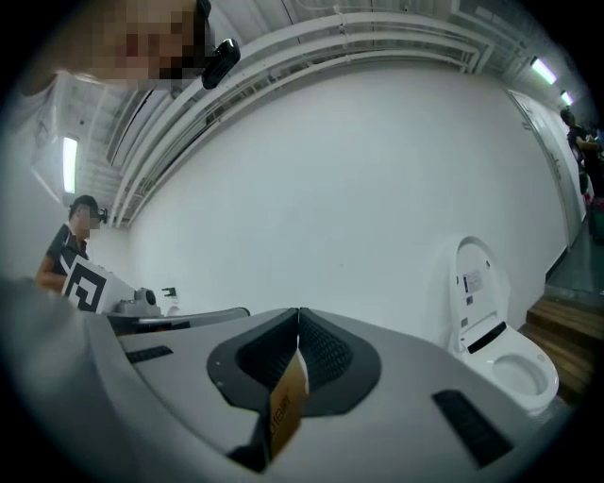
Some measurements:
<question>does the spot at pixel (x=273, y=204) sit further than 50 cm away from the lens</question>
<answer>yes</answer>
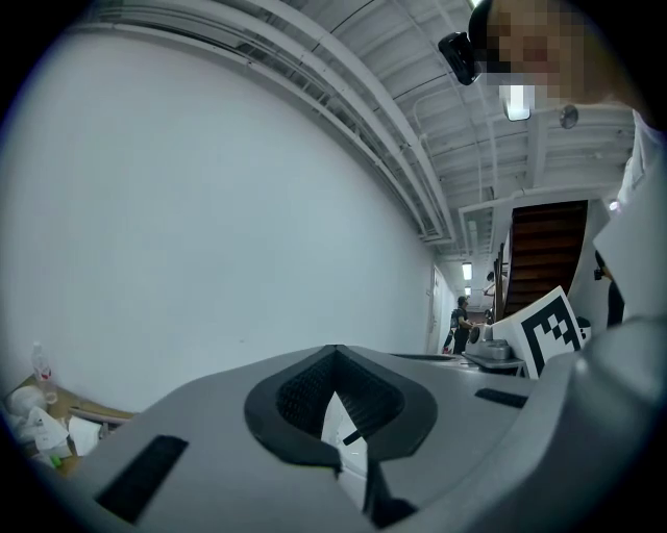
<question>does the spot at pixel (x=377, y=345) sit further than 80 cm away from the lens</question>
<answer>yes</answer>
